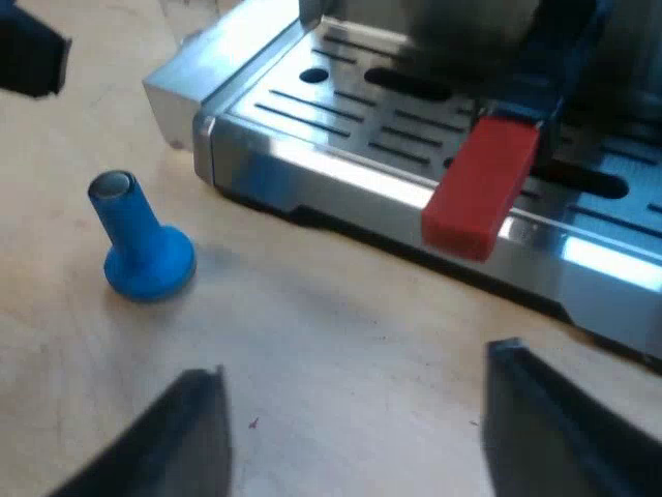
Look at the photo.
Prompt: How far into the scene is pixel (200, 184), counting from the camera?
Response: 42.2 cm.

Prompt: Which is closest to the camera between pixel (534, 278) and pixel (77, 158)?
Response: Pixel (534, 278).

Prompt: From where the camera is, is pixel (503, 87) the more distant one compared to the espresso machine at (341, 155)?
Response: No.

